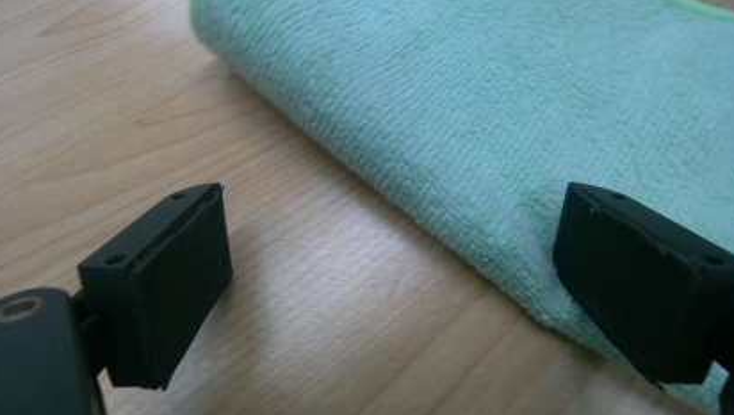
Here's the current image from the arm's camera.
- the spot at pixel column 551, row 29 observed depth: 12 cm
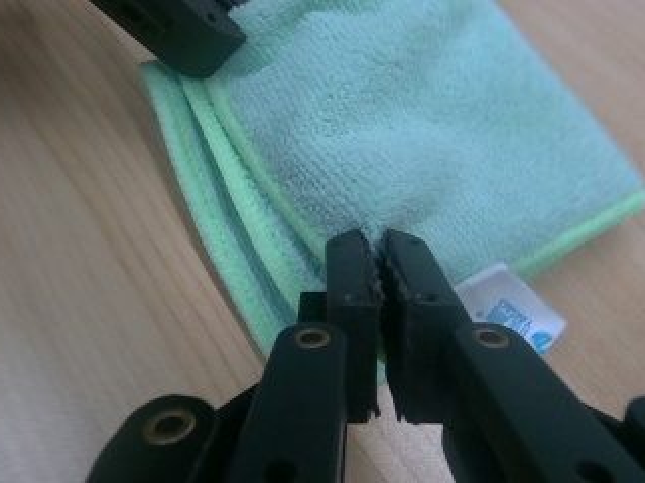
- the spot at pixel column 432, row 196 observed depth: 11 cm
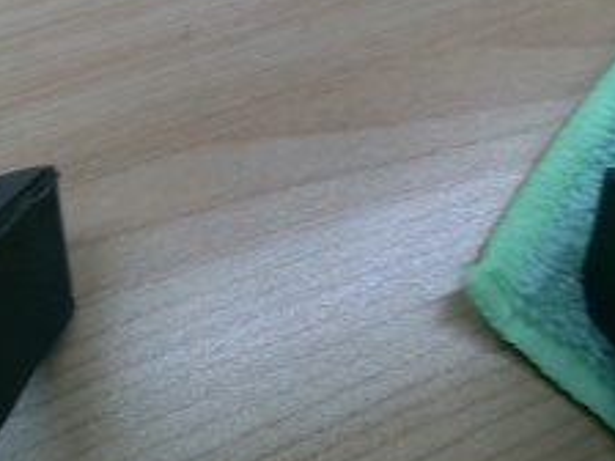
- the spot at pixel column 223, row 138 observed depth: 11 cm
